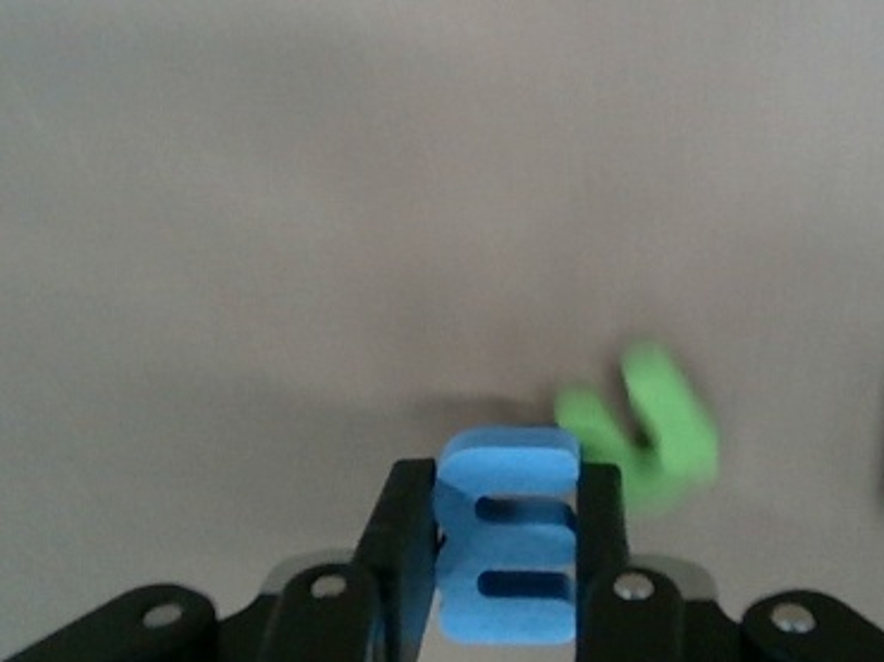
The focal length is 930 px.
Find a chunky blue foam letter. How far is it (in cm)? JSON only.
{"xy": [505, 536], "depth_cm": 14.9}
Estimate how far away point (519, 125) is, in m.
0.165
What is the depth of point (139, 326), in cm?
17.1
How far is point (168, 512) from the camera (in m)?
0.177
